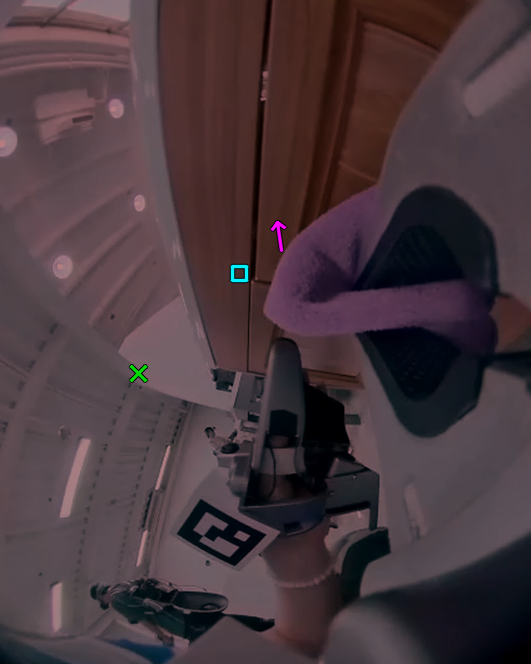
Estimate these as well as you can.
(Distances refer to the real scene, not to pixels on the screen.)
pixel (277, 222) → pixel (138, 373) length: 3.738m.
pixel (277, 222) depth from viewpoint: 0.140m.
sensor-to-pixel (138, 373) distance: 2.986m.
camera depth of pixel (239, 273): 0.195m.
